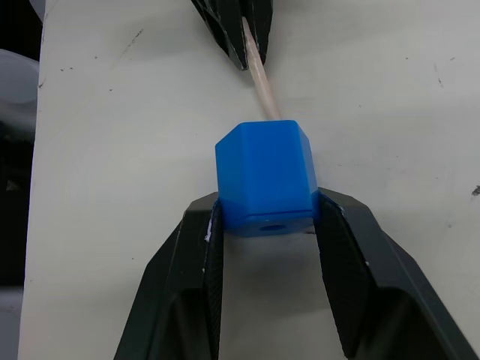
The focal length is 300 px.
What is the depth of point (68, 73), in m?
0.13
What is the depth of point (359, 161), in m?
0.11
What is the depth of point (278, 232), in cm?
9.5
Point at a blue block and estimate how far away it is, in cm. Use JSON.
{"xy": [266, 176], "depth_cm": 8.0}
